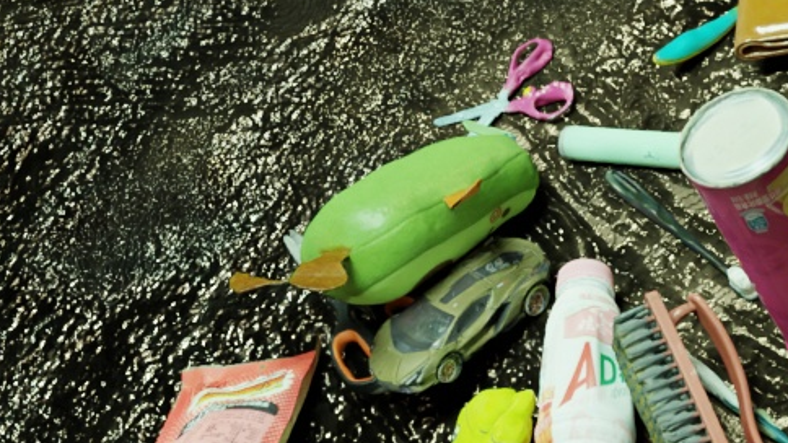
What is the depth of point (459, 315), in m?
1.058
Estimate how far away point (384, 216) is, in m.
1.048
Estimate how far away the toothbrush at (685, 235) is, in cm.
107.0
